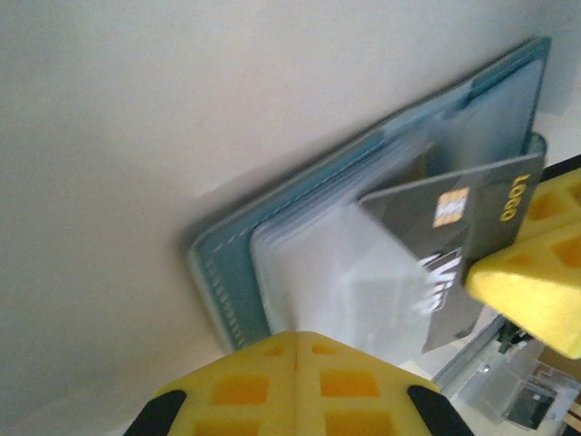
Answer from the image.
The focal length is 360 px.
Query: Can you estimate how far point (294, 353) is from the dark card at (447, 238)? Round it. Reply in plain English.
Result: The distance from the dark card at (447, 238) to point (294, 353) is 6 cm.
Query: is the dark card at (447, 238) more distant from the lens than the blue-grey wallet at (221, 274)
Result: yes
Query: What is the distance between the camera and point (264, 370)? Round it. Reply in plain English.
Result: Along the camera's viewing axis, point (264, 370) is 7 cm out.
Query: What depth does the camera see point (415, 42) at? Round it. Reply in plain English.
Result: Along the camera's viewing axis, point (415, 42) is 9 cm out.
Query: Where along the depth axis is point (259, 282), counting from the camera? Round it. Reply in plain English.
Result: Point (259, 282) sits 8 cm from the camera.
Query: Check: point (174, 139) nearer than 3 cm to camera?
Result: no
